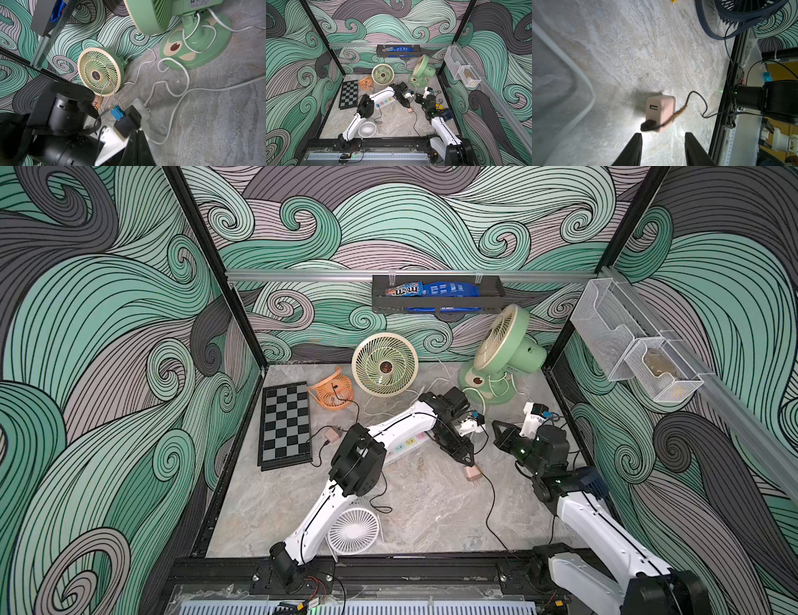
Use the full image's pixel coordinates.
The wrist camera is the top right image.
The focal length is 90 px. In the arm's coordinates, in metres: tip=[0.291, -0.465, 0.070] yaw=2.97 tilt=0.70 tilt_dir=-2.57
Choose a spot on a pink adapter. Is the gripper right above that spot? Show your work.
Pink adapter: at (659, 111)
Spot straight below the gripper: (652, 125)
Offset right in the image ≈ 0.009 m
Offset up in the image ≈ 0.017 m
Image right, in the arm's axes = (cos(yaw), sin(yaw)) = (cos(2.97), sin(2.97)) = (-0.985, 0.171)
Image up, in the arm's axes = (-sin(yaw), cos(yaw)) = (-0.171, -0.985)
Move = offset right × image right + offset up × image up = 0.009 × (-0.985, 0.171) + 0.017 × (-0.171, -0.985) = (-0.012, -0.015) m
Target = tip + move = (0.291, -0.465) + (-0.012, -0.015) = (0.279, -0.480) m
Distance to move = √((-0.012)² + (-0.015)²) = 0.019 m
Lined up (within 0.02 m)? 0.019 < 0.02, so yes
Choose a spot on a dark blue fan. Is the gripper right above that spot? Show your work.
Dark blue fan: at (736, 14)
Spot straight below the gripper: (652, 125)
Offset right in the image ≈ 0.156 m
Offset up in the image ≈ 0.169 m
Image right, in the arm's axes = (cos(yaw), sin(yaw)) = (cos(2.97), sin(2.97)) = (-0.985, 0.171)
Image up, in the arm's axes = (-sin(yaw), cos(yaw)) = (-0.171, -0.985)
Move = offset right × image right + offset up × image up = 0.156 × (-0.985, 0.171) + 0.169 × (-0.171, -0.985) = (-0.183, -0.140) m
Target = tip + move = (0.291, -0.465) + (-0.183, -0.140) = (0.108, -0.605) m
Distance to move = √((-0.183)² + (-0.140)²) = 0.230 m
Lined up (within 0.02 m)? 0.230 ≥ 0.02, so no
